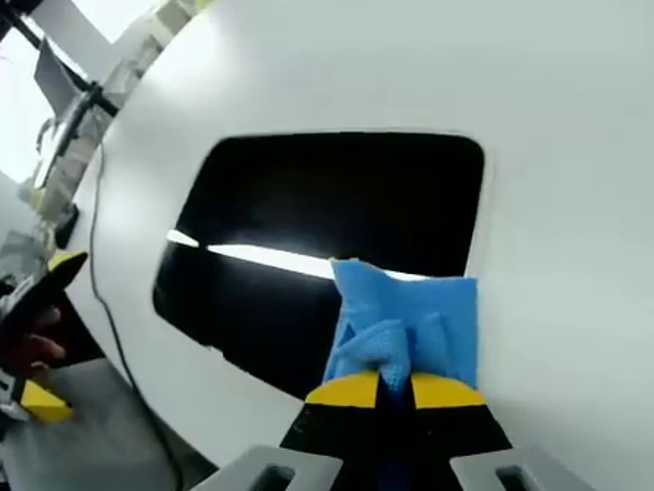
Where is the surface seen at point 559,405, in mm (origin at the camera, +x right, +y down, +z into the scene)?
(99, 74, 95)

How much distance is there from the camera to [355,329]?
0.117 metres

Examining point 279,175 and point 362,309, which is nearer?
point 362,309

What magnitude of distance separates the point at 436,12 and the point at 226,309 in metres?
0.307

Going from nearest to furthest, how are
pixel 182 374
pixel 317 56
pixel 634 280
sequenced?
pixel 634 280 < pixel 182 374 < pixel 317 56

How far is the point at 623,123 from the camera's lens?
113 mm

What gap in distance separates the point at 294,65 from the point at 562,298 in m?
0.295

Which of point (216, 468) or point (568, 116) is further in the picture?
point (216, 468)

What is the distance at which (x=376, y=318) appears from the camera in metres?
0.115

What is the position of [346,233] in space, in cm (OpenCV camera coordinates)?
(1.1, -0.6, 16.6)

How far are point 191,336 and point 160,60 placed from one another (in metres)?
0.739

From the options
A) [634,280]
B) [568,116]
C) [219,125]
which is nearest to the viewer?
[634,280]

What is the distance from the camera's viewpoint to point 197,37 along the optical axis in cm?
51.8

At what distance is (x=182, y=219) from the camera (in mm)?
246

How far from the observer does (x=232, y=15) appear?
475mm

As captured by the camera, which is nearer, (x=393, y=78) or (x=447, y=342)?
(x=447, y=342)

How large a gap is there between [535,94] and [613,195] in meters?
0.084

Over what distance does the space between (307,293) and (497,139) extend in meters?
0.139

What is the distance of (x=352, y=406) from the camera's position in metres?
0.082

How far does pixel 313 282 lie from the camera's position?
16.6 centimetres

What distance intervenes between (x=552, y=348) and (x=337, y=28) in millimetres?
333

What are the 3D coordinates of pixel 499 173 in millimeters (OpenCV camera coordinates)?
(91, -38, 143)

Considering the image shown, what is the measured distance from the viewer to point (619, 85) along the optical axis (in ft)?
0.388
